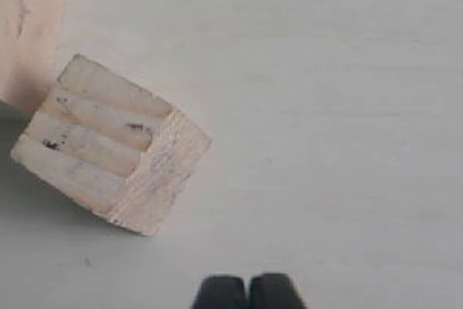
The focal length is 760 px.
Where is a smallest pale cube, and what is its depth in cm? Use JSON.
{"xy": [119, 149], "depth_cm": 28.3}
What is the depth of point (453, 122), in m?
0.30
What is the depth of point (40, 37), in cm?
34.9
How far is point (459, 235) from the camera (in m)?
0.29
